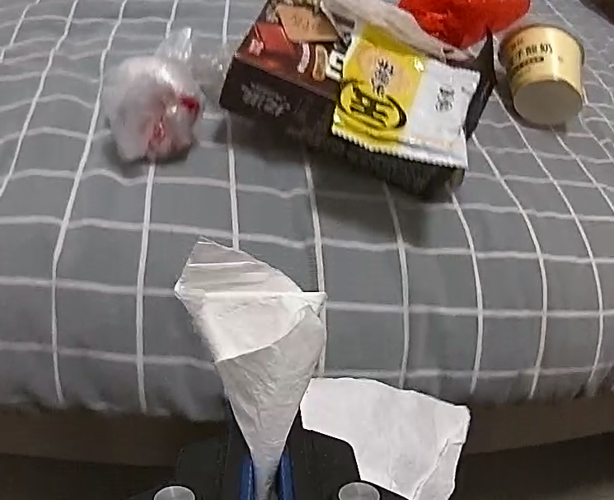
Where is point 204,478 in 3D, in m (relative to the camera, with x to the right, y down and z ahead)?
(-0.018, 0.040, 0.082)

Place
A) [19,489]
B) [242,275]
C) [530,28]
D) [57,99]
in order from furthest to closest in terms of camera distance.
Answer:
[19,489] → [530,28] → [57,99] → [242,275]

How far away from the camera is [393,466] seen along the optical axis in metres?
0.13

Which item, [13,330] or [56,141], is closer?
[13,330]

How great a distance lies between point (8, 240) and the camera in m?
0.25

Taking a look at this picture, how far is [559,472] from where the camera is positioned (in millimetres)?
738

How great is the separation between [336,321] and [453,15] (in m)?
0.29

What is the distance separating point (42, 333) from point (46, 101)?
0.18m

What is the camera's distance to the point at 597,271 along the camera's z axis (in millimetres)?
310

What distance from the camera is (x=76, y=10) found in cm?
41.0

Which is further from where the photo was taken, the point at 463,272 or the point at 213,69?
the point at 213,69

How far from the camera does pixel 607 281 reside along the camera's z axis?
1.014ft

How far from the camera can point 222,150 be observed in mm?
316

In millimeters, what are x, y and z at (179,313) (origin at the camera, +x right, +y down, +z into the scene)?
(-66, 32, 254)

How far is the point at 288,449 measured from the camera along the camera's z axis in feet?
0.31

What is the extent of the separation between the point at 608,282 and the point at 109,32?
0.45 m

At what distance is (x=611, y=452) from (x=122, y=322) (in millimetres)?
922

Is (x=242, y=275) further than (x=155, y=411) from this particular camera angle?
No

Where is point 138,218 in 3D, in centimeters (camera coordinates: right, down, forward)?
(-9.3, -1.8, 27.0)

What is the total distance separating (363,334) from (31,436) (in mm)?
304

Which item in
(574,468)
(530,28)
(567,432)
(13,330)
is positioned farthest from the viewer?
(574,468)

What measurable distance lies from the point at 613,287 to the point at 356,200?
19.4 centimetres

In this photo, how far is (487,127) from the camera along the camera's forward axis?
0.40 meters
